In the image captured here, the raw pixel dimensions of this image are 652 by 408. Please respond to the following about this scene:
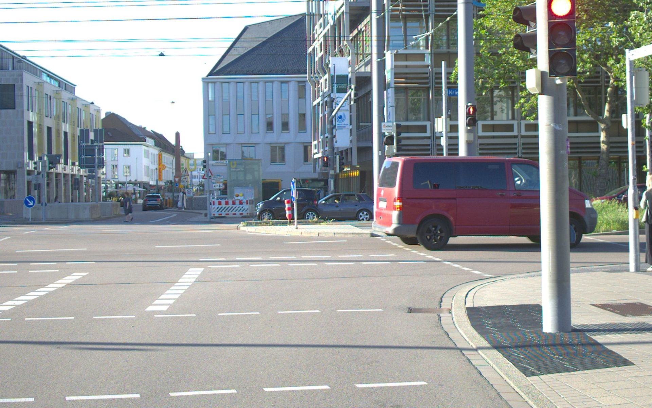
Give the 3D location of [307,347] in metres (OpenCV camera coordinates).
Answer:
(-0.15, 1.34, 10.60)

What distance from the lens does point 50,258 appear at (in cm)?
2293

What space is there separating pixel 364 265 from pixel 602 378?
39.6 feet

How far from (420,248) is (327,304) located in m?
10.2

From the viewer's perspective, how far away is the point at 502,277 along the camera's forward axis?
59.7 ft

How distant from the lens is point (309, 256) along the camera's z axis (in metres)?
23.0

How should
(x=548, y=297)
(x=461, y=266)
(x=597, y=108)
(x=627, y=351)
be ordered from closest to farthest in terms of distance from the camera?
1. (x=627, y=351)
2. (x=548, y=297)
3. (x=461, y=266)
4. (x=597, y=108)

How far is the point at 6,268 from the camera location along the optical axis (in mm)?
20733

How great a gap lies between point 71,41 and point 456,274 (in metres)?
18.4

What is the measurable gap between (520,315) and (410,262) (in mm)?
8335

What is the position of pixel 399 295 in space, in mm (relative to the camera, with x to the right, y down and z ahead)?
(993, 1250, 15348)

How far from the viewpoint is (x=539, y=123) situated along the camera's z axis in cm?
6738

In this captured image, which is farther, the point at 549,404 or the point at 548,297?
the point at 548,297

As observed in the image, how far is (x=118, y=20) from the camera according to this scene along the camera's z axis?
36674mm

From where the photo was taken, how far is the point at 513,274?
18963mm

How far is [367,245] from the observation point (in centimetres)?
2578

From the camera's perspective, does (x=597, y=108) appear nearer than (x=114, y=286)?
No

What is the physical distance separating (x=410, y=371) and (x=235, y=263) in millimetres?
12163

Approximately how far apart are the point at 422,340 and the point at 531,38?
50840 millimetres

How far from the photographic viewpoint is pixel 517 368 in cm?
947

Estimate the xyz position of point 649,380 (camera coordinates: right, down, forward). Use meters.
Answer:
(2.40, 1.32, 8.57)

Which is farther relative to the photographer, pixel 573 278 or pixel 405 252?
pixel 405 252

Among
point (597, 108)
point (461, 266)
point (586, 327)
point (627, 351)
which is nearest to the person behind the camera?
point (627, 351)
